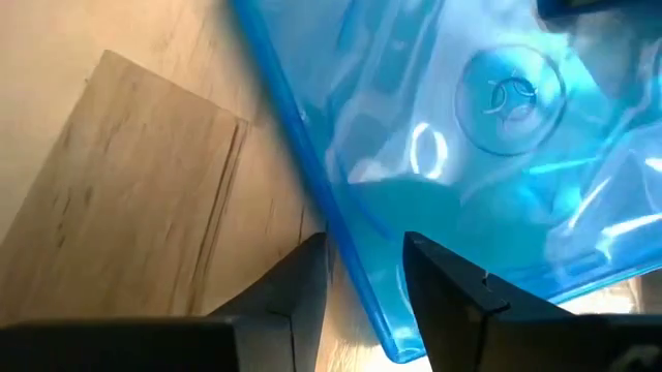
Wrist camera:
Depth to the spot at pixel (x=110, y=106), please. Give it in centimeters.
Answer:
7.9 cm.
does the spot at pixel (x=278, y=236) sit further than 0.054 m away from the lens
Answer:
Yep.
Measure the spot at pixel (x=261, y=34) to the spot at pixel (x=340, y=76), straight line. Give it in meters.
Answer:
0.028 m.
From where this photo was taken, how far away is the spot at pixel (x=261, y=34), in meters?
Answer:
0.103 m.
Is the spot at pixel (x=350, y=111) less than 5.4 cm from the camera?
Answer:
Nope.
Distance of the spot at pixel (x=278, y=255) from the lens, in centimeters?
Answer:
10.1 cm.
